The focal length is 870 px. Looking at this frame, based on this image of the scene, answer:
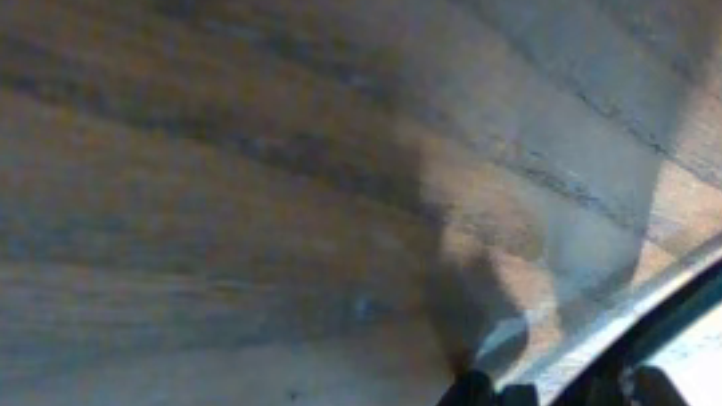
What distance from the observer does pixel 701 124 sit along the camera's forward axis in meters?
0.079

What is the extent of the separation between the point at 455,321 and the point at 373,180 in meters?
0.027

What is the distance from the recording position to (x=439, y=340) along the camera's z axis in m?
0.085

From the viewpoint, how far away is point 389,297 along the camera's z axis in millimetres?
75

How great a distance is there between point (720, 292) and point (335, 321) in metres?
0.061

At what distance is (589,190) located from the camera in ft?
0.257

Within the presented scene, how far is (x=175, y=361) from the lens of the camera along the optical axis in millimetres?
67

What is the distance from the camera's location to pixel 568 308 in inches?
3.74

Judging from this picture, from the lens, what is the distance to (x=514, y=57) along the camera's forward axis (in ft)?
0.193

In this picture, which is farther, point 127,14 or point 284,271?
point 284,271

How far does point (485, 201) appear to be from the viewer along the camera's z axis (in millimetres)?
71

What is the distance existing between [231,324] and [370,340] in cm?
1.6

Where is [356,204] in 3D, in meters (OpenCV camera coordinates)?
(0.000, 0.000, 0.063)

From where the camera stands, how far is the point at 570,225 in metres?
0.081

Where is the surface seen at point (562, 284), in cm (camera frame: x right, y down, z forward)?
(2.1, 0.9, 9.0)

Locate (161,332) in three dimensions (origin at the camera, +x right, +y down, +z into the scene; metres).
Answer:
(-0.013, 0.008, 0.064)
